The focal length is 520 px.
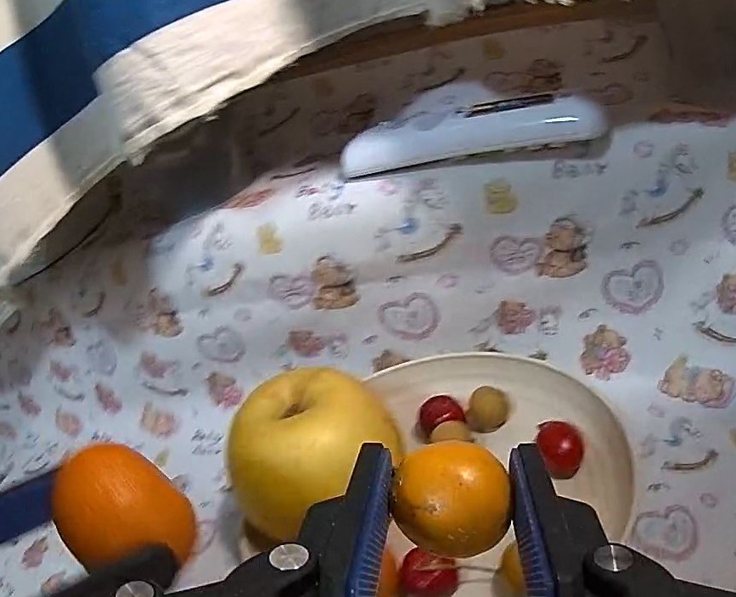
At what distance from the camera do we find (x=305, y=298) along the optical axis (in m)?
0.314

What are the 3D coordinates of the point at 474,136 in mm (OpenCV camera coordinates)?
(50, -79, 240)

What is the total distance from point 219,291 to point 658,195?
26.4 cm

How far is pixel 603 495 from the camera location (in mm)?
211

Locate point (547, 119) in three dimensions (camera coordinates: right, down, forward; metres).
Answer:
(0.081, -0.085, 0.223)

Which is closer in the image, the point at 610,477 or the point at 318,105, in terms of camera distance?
the point at 610,477

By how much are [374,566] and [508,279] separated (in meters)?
0.217

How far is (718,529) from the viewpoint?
0.185 meters

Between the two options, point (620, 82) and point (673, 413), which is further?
point (620, 82)

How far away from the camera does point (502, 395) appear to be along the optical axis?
0.906 feet

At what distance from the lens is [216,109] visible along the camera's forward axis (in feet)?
0.752

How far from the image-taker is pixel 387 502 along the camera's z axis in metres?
0.109

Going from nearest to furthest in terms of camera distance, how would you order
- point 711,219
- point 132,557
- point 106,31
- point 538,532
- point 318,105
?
point 538,532, point 132,557, point 106,31, point 711,219, point 318,105

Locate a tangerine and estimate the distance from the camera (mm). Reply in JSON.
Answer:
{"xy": [451, 499], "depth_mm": 104}

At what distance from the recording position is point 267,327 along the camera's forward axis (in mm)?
332

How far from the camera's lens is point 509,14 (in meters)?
0.332

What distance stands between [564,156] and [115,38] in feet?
0.738

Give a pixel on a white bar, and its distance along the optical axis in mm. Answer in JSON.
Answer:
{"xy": [476, 134], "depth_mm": 240}

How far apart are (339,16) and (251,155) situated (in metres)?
0.145
